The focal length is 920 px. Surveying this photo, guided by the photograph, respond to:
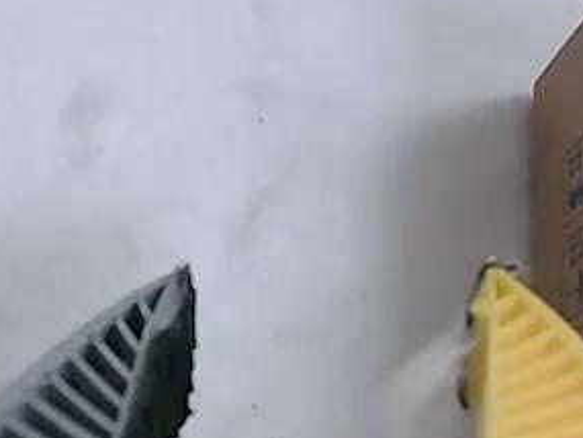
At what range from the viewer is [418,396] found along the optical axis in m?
0.207

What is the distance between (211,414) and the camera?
7.73 inches

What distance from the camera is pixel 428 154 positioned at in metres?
0.236

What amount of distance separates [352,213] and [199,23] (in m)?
0.064

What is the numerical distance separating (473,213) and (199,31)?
84 mm

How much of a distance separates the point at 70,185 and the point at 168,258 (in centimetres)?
2.9

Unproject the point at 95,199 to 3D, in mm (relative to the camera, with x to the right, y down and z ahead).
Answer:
(-45, -4, 212)

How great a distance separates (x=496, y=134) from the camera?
242 mm

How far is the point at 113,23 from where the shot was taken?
0.773 ft

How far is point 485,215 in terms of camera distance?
230 mm

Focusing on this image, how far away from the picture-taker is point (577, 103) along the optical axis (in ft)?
0.733

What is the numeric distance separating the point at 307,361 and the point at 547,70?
105 millimetres

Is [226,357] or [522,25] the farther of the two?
[522,25]

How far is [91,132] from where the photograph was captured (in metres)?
0.220

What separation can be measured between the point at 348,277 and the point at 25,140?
8.1cm

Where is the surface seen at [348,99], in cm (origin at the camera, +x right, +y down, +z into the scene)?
(1.5, -3.1, 23.5)

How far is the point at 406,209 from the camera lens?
224 mm

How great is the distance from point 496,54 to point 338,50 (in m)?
0.045

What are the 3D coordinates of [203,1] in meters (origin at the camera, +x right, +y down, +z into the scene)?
(-0.023, -0.058, 0.240)
